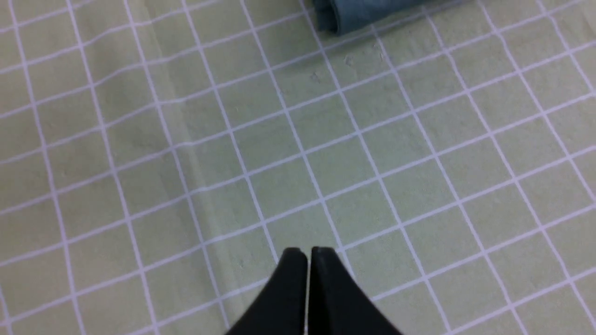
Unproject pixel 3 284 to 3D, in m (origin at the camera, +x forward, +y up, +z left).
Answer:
(0.305, -0.081, 0.215)

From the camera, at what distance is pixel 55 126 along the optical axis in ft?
1.119

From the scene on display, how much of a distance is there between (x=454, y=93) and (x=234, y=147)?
0.185 meters

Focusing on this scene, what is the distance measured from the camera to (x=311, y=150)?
0.334 metres

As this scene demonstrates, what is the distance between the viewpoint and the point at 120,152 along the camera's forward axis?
0.334 metres

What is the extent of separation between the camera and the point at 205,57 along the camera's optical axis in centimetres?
35.8

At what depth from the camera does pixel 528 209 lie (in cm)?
32.0

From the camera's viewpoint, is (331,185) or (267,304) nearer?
(267,304)

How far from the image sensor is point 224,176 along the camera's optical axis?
0.328 metres

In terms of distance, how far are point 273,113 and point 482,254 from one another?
19.3 centimetres

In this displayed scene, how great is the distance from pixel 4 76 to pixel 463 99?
1.258 feet

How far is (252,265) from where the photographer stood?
30.9cm

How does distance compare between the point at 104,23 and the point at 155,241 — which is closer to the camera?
the point at 155,241

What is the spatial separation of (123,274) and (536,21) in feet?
1.298

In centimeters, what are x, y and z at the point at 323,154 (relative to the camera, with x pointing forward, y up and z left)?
(33.3, 1.5, -1.9)

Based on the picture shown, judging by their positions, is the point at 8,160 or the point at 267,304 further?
the point at 8,160

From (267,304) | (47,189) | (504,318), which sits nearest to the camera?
(267,304)

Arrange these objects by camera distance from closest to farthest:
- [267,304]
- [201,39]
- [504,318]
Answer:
[267,304], [504,318], [201,39]

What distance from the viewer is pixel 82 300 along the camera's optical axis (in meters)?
0.302

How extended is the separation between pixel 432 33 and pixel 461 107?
7.2 cm

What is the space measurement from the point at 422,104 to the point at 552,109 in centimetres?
10.5

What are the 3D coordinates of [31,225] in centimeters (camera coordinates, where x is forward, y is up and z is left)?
(31.8, -4.0, 20.2)

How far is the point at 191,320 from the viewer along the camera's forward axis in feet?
0.977
